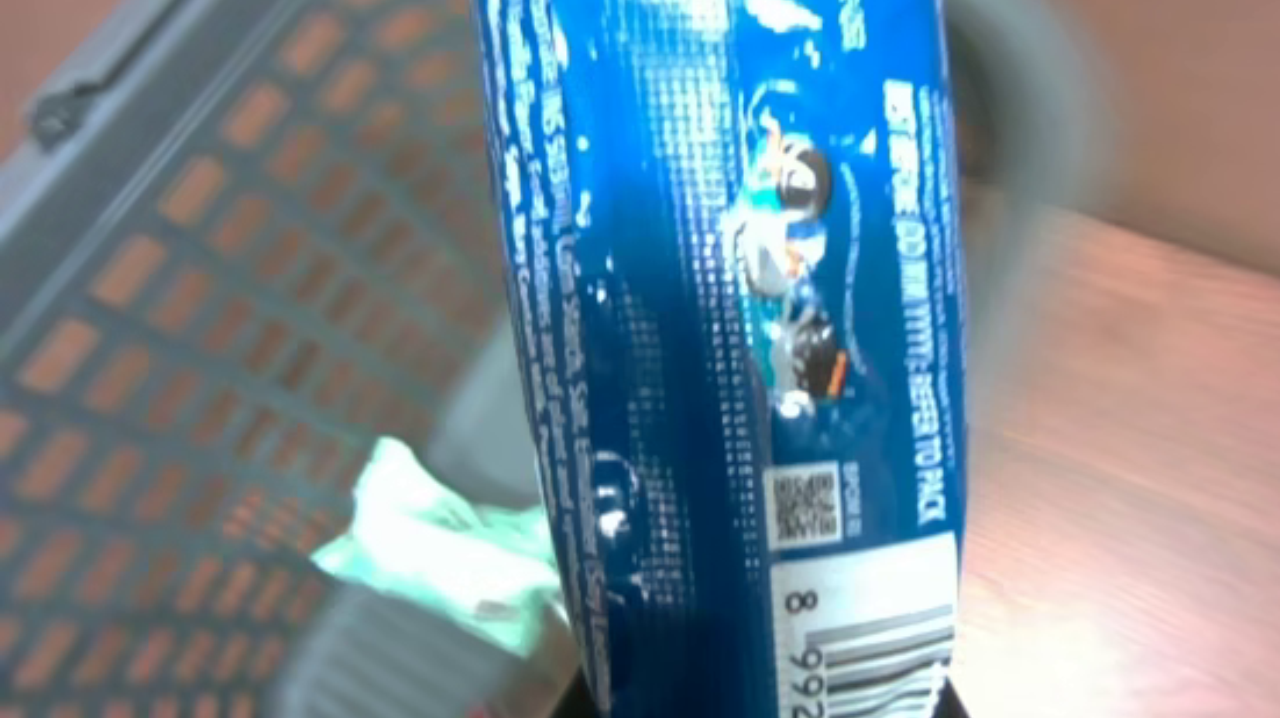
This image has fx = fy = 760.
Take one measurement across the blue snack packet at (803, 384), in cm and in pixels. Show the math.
Real size ≈ 4.1 cm
Opposite edges: (528, 405), (963, 372)
Size in pixels = √((963 − 528)² + (405 − 372)²) = 436 px
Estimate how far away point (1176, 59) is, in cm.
38.7
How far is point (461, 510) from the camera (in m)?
0.418
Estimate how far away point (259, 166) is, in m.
0.290
